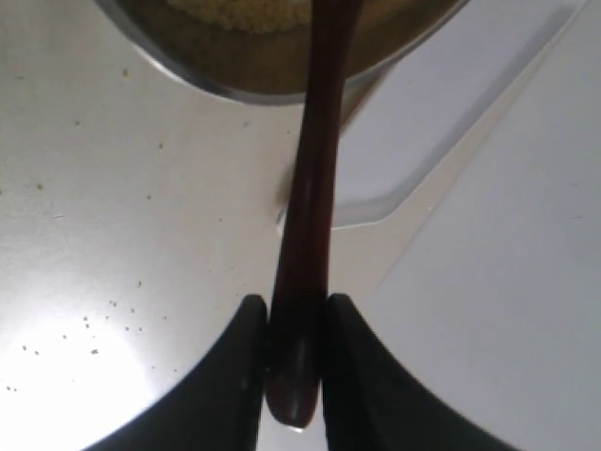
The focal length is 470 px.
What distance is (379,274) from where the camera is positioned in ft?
2.340

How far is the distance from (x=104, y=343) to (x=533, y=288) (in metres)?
0.455

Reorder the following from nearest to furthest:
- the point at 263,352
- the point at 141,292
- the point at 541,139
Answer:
the point at 263,352 → the point at 141,292 → the point at 541,139

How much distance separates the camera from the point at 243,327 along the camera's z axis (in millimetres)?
97

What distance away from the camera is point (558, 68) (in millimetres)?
442

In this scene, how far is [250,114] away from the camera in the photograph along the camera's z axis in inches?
8.85

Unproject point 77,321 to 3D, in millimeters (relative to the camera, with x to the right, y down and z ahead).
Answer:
(-126, 54, 269)

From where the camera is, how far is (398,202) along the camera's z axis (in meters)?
0.461

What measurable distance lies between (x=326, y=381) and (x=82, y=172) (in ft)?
0.439

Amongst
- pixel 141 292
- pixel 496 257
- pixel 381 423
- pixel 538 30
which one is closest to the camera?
pixel 381 423

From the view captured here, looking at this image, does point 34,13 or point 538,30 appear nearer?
point 34,13

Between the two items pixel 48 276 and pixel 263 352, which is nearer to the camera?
pixel 263 352

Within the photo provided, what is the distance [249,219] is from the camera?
30.8 cm

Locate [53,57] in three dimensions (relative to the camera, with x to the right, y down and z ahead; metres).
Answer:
(-0.076, -0.052, 0.143)

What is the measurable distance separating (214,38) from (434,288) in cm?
60.9

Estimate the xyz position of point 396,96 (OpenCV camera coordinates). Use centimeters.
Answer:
(6.2, -8.4, 30.3)

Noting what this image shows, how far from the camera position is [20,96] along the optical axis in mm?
145

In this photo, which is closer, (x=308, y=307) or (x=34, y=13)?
(x=308, y=307)

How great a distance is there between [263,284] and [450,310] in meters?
0.342

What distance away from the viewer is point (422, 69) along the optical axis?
0.975 ft

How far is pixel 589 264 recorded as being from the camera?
0.483m

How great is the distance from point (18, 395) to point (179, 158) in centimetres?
19.1

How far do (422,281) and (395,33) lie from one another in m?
0.584
